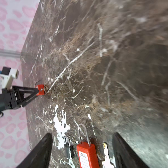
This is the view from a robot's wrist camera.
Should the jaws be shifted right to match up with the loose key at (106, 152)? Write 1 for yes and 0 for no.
1
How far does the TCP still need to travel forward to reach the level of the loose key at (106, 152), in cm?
3.7 centimeters
